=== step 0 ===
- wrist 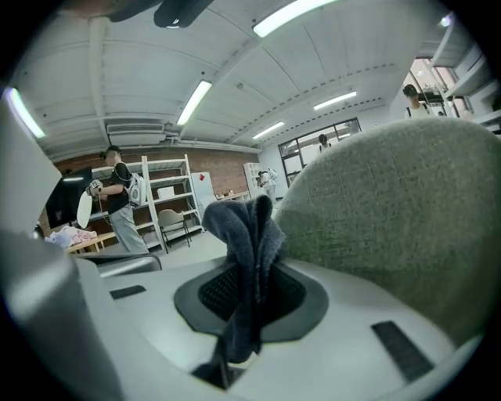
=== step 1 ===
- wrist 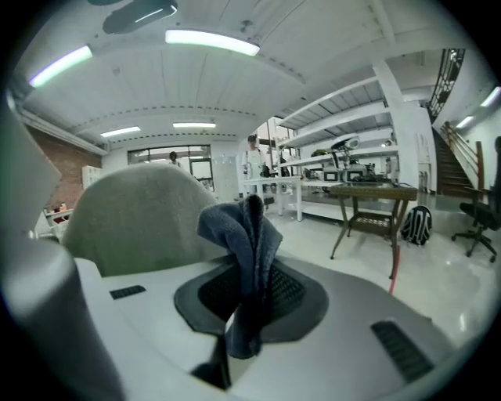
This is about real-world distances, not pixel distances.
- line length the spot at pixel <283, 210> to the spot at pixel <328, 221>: 1.10 metres
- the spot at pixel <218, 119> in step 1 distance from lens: 3.37 metres
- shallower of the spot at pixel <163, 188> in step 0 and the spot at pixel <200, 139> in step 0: the spot at pixel <163, 188> in step 0
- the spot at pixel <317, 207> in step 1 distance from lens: 1.95 metres
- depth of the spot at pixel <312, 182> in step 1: 1.77 metres
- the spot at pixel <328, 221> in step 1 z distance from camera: 1.72 metres
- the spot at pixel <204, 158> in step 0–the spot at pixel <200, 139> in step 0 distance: 0.70 metres
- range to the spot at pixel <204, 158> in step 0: 3.68 metres
